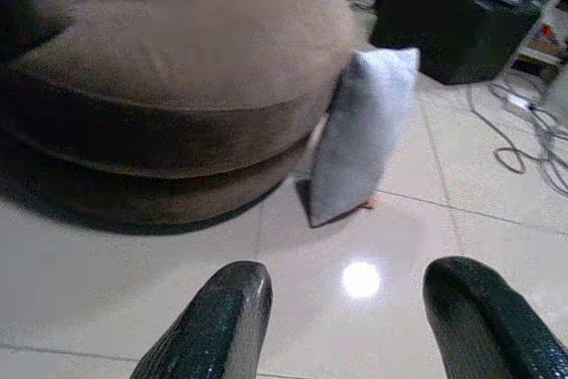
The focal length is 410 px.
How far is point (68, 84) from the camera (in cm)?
57.5
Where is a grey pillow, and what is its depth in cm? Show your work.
Pixel: (364, 130)
Edges: (334, 218), (389, 49)
Size in pixels = sqrt((389 - 334)**2 + (218 - 49)**2) = 178 px
Actual size ~ 39.7 cm
Distance from the camera = focal length * actual size / size in pixels = 410 * 39.7 / 178 = 91.4 cm
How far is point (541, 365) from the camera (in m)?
0.062
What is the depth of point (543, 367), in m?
0.061
